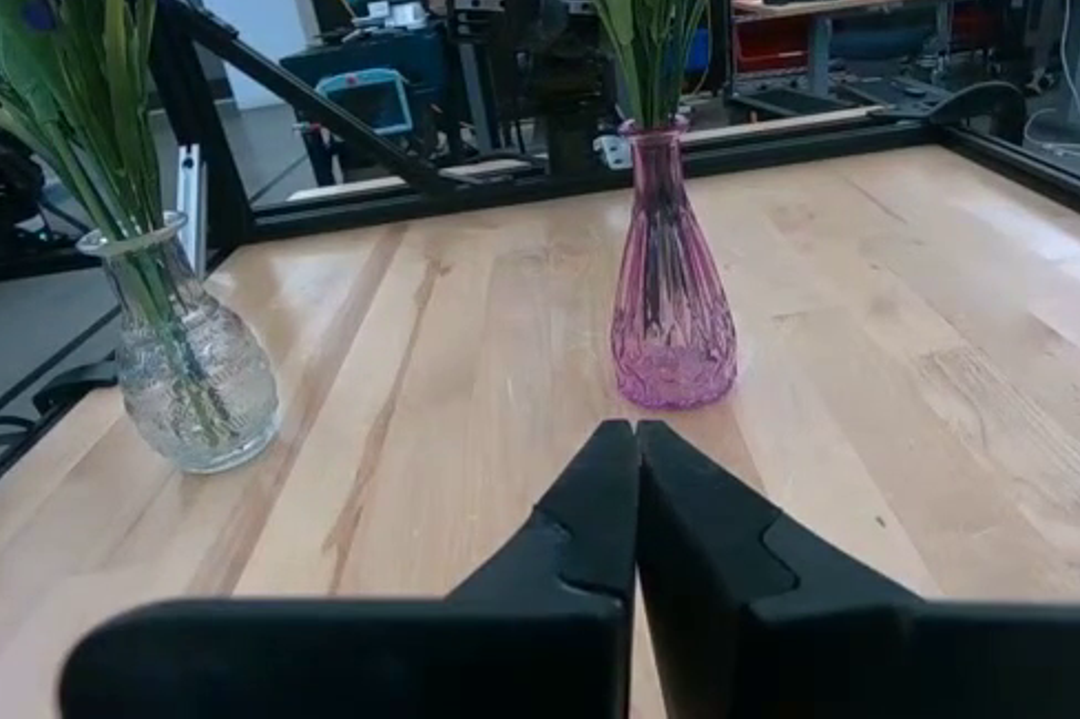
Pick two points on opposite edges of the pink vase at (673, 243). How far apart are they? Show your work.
Real size ~ 14.4 cm
Endpoints: (673, 127), (673, 408)
Size in the image = 408 - 127 = 281 px
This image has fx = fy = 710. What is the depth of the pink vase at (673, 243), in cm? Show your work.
Depth = focal length * real size / size in the image = 710 * 14.4 / 281 = 36.4 cm
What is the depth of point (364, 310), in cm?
55.1
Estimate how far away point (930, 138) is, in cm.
72.5
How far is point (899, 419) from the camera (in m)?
0.35
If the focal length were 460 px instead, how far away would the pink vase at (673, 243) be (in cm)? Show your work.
Depth = focal length * real size / size in the image = 460 * 14.4 / 281 = 23.6 cm
